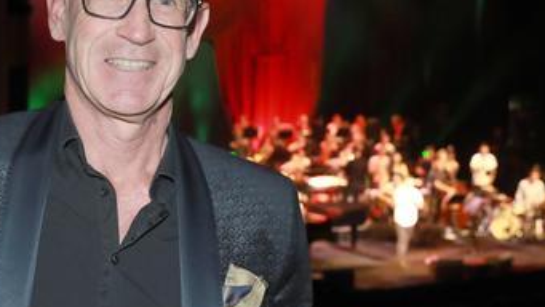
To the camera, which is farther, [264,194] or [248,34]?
[248,34]

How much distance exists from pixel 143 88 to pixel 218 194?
0.27m

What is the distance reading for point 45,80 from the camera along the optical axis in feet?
43.0

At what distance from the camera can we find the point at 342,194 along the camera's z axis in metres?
12.3

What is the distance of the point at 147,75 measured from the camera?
5.58 feet

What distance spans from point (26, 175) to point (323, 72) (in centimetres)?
1497

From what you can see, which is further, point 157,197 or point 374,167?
point 374,167

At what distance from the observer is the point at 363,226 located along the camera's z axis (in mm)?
11763

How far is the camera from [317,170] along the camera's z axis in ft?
42.1

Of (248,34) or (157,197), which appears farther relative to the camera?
(248,34)

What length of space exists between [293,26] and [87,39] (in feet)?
47.5

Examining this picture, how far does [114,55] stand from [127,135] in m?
0.16

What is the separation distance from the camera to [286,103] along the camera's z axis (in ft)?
53.1

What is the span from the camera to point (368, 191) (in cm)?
1223

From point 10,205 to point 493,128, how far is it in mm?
15724

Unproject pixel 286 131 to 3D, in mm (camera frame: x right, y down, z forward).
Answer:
(235, -352, 15229)

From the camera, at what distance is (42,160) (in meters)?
1.73

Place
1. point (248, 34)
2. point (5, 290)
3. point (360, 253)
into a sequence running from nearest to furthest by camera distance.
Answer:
1. point (5, 290)
2. point (360, 253)
3. point (248, 34)

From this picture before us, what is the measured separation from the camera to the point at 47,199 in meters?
1.74

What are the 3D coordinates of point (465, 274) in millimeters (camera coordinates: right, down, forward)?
(1959, 1222, 9462)

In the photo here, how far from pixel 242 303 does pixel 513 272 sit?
27.6 feet

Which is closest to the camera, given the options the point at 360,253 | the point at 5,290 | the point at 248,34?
the point at 5,290

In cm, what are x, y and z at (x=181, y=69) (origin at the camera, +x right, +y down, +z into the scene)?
(-17, -16, 176)
